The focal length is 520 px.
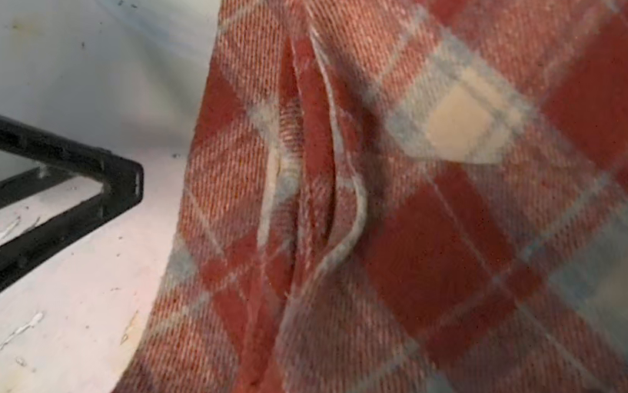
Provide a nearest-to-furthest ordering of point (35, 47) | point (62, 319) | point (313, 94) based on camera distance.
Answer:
point (313, 94), point (62, 319), point (35, 47)

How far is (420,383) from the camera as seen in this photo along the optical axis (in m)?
0.163

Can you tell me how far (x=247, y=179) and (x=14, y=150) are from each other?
7.7cm

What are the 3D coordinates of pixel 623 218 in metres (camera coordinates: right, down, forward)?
(0.103, 0.006, 0.168)

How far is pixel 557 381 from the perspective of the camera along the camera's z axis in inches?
6.31

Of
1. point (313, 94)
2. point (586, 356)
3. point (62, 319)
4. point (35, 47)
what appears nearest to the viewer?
point (586, 356)

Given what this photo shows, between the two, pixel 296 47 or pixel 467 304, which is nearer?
pixel 467 304

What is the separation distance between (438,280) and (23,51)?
25.2cm

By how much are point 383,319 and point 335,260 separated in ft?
0.075

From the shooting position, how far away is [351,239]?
175mm

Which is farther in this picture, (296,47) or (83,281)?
(83,281)

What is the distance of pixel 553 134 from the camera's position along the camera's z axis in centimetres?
16.9

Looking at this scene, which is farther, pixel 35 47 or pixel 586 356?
pixel 35 47

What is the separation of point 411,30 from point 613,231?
92 millimetres

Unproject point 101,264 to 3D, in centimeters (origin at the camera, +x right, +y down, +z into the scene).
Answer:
(-9.6, 2.8, 25.2)

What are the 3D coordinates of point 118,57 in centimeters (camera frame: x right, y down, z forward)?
(-10.2, -6.9, 27.6)

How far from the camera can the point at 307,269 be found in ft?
0.575

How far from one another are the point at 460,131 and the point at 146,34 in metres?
0.182

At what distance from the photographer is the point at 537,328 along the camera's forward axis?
6.53 inches

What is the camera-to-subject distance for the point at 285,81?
0.662 feet

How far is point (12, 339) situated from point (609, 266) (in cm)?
24.8

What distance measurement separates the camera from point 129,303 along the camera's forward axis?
245 mm

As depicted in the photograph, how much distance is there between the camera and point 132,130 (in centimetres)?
26.4
